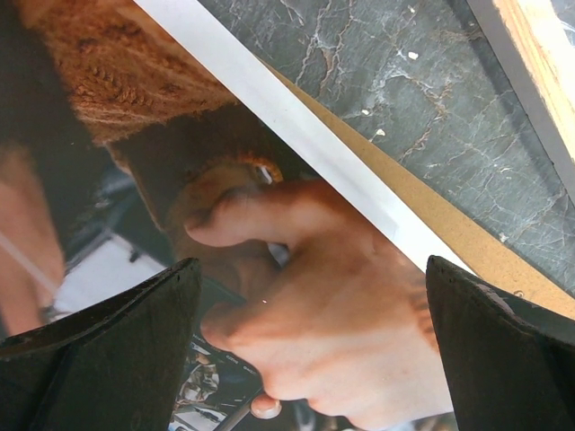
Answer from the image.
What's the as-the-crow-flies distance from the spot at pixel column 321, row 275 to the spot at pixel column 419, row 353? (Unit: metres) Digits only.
0.066
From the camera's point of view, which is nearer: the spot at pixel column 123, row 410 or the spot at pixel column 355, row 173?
spot at pixel column 123, row 410
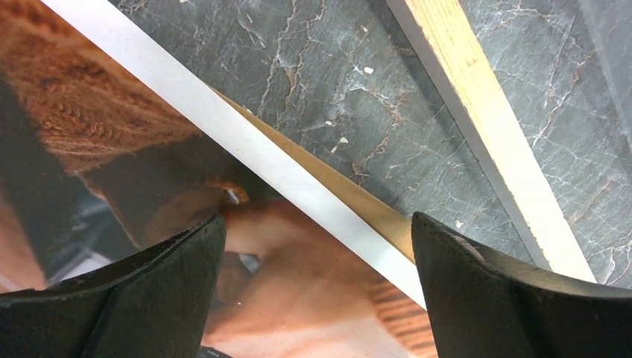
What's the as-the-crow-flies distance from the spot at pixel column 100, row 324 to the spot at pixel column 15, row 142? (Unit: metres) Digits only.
0.117
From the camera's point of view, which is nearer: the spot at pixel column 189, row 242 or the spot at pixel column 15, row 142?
spot at pixel column 189, row 242
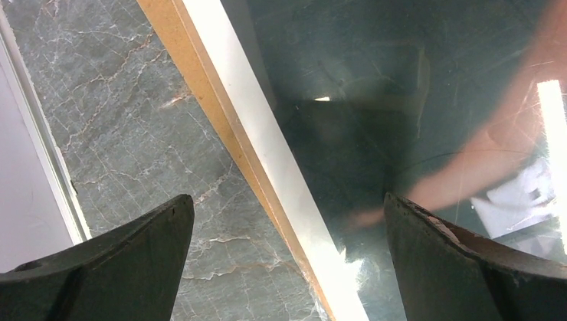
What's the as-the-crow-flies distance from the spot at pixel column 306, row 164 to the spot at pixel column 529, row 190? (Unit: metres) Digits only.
0.094
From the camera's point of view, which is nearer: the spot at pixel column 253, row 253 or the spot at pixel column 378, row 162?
spot at pixel column 378, row 162
